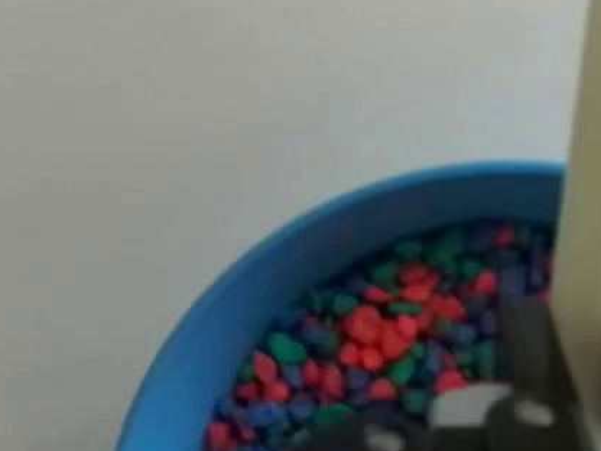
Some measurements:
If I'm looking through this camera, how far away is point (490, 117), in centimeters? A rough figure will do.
27 centimeters
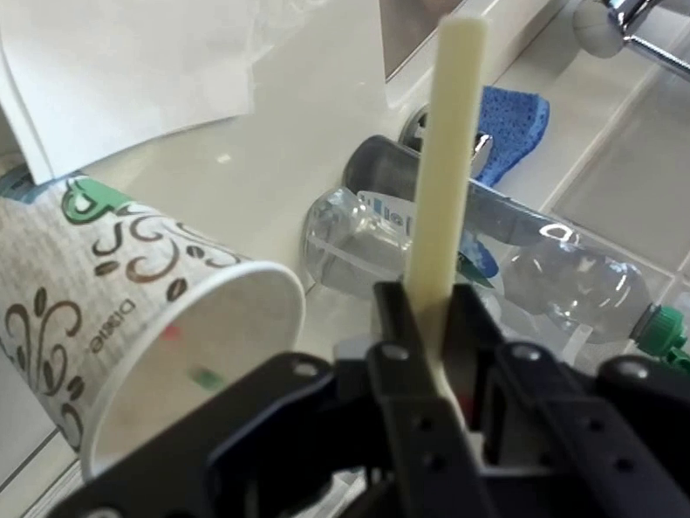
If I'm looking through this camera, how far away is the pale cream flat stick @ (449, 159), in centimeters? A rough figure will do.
15 centimeters
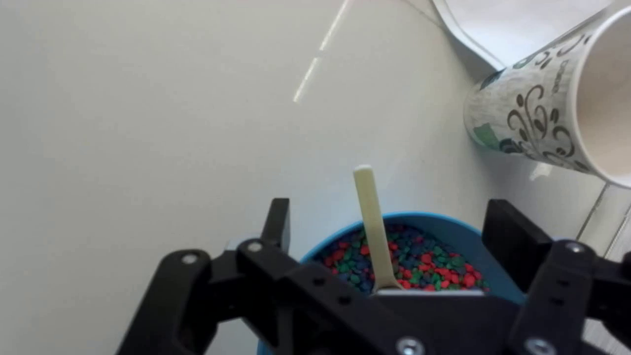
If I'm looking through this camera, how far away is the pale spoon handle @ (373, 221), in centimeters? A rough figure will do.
19 centimeters
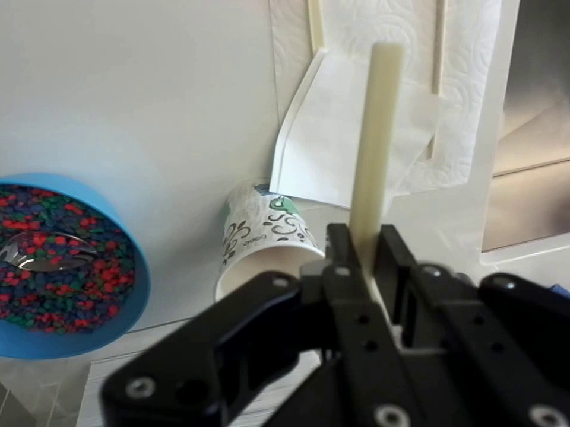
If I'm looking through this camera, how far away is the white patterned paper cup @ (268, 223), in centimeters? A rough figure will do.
31 centimeters
